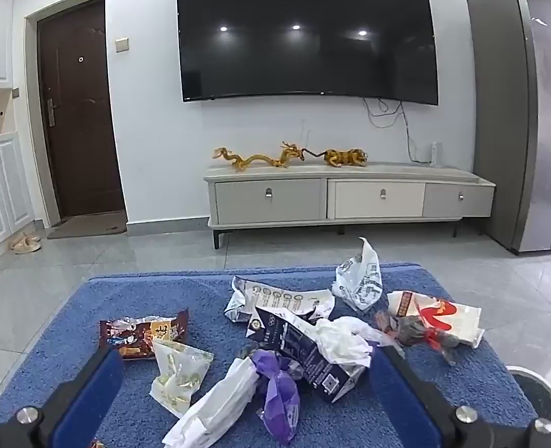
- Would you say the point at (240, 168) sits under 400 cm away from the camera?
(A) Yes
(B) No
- (A) Yes
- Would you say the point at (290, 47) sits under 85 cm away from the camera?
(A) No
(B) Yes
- (A) No
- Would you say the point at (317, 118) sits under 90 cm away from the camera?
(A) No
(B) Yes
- (A) No
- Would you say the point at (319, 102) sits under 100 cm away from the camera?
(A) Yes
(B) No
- (B) No
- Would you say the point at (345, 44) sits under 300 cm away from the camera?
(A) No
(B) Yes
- (B) Yes
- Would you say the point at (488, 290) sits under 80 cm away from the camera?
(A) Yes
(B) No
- (B) No
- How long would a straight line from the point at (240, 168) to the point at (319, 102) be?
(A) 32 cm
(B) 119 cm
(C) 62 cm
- (C) 62 cm
